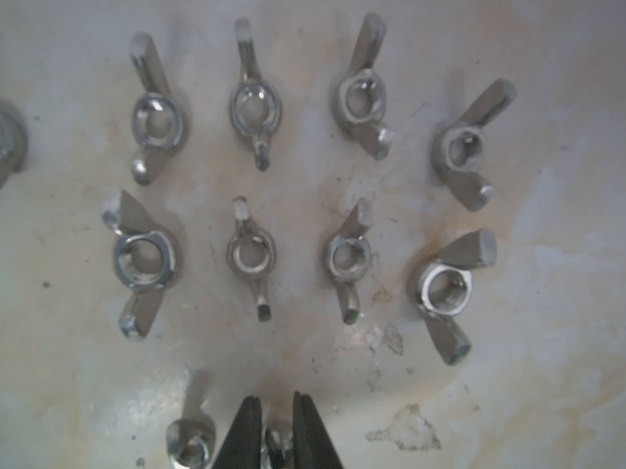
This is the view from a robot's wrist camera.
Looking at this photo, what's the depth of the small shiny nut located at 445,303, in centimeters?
Depth: 9.4 cm.

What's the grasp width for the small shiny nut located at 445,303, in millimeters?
20 mm wide.

